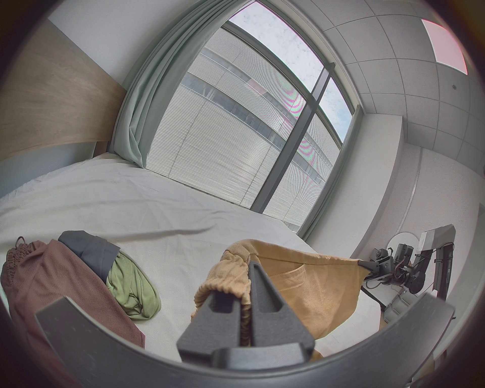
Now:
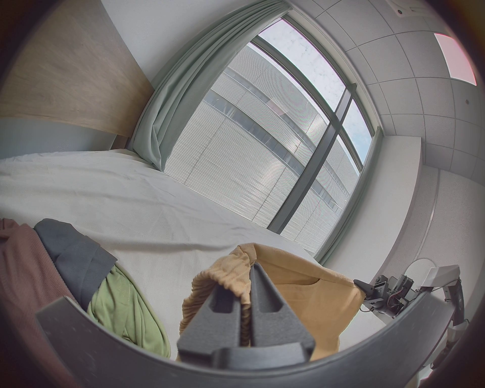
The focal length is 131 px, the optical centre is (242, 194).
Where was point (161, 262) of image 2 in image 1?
[151, 246]
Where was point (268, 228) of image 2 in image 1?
[251, 207]
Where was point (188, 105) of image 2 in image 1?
[160, 102]
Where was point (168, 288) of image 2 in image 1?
[157, 263]
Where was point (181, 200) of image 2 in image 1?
[164, 193]
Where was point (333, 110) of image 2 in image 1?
[310, 90]
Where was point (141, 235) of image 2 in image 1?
[134, 229]
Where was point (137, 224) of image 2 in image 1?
[129, 220]
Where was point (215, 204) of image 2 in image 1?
[197, 192]
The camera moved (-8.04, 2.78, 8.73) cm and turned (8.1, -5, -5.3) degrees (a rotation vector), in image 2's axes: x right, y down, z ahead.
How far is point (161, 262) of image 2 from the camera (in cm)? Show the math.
Match in image 1: (151, 246)
Lens distortion: too large to triangulate
Depth by eye ≈ 24.5 cm
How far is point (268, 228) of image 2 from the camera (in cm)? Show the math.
Match in image 1: (251, 207)
Lens distortion: small
Without the rotation = (251, 207) rotated by (-8.1, 5, 5.3) degrees = (261, 228)
Shift in x = 261 − 268 = -7 px, too small to triangulate
Depth by eye ≈ 146.1 cm
